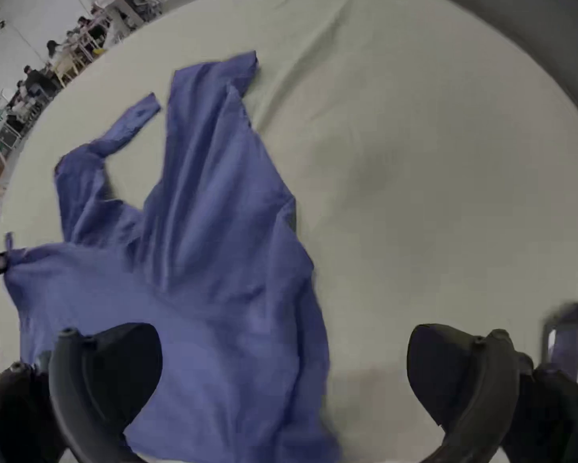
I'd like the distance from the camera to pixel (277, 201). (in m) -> 0.180 metres.
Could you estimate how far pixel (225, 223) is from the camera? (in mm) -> 183 millimetres.
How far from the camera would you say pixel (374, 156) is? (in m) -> 0.175 metres.
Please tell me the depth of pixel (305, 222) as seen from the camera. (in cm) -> 17.2 centimetres.
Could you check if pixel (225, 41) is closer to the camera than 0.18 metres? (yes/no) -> No.
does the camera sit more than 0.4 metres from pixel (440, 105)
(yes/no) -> No.
